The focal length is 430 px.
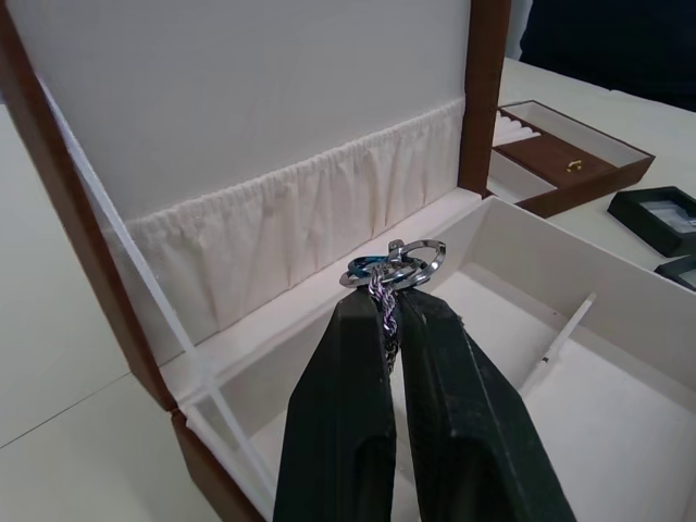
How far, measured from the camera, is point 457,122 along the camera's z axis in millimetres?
269

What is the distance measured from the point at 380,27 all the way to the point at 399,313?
16.4 cm

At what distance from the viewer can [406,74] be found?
22.6 cm

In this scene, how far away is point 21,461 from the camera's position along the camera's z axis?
188 mm

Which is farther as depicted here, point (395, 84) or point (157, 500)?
point (395, 84)

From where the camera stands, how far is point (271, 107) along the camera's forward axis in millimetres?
170

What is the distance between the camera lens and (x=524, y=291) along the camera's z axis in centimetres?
27.7

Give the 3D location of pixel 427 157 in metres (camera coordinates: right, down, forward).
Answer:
(0.048, -0.063, 0.260)

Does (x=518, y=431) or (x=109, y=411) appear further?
(x=109, y=411)

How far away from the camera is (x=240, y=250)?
17.9 cm

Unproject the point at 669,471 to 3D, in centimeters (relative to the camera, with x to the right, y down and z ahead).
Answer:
(15.1, 9.9, 20.1)

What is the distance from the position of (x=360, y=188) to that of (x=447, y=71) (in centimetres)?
9.5

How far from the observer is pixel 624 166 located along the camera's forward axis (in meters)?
0.394

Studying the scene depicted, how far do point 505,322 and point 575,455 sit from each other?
84 millimetres

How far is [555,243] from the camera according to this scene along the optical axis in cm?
25.9

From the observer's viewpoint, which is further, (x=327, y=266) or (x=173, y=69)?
(x=327, y=266)

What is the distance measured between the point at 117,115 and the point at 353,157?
0.369 feet

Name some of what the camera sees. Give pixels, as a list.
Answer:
- silver chain [387,308]
